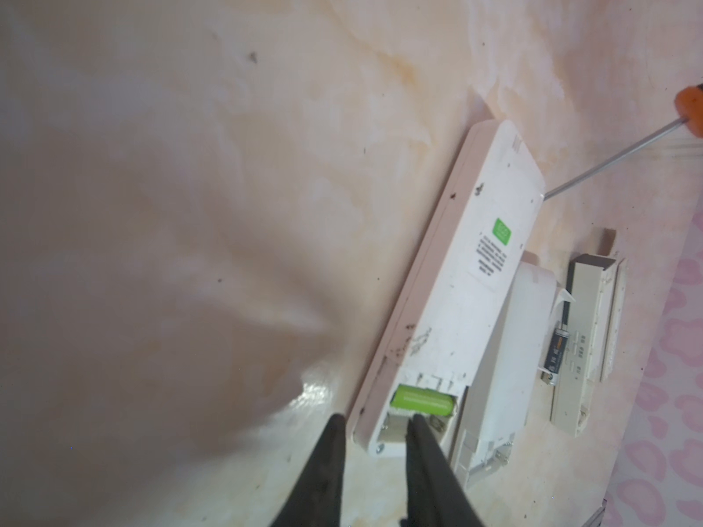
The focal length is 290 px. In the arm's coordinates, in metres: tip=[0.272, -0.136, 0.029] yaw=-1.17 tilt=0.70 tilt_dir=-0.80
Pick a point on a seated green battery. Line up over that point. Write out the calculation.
Seated green battery: at (417, 399)
Where the gripper would land: (334, 394)
Gap right in the picture ~ 0.030 m
Gap up in the picture ~ -0.007 m
Picture right, in the arm's axes = (cos(yaw), sin(yaw)) = (cos(-1.17), sin(-1.17)) = (0.390, -0.921)
Picture up, in the arm's axes = (-sin(yaw), cos(yaw)) = (0.921, 0.390)
Move = gap right * picture right + gap up * picture up = 0.030 * (0.390, -0.921) + (-0.007) * (0.921, 0.390) = (0.005, -0.030) m
Target = tip + move = (0.272, -0.136) + (0.005, -0.030) = (0.277, -0.166) m
Length of the move = sqrt(0.005**2 + (-0.030)**2) = 0.030 m
Lined up before the move (within 0.02 m)? 0.030 >= 0.02, so no
